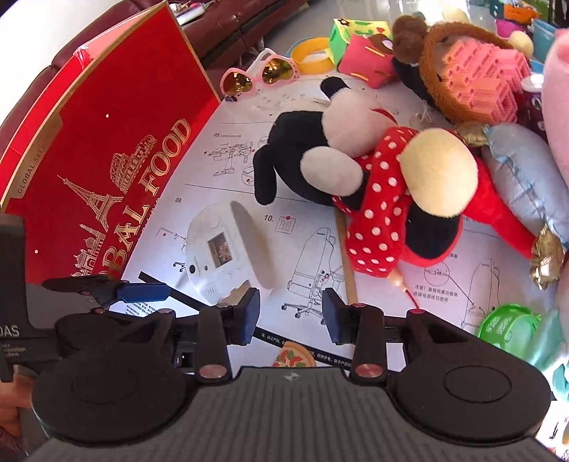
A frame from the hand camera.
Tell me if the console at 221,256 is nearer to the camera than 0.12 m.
Nope.
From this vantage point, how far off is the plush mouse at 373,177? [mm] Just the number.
141
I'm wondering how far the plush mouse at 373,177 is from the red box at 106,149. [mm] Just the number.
285
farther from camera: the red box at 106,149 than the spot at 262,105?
Nope.
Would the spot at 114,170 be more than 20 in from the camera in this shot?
Nope.
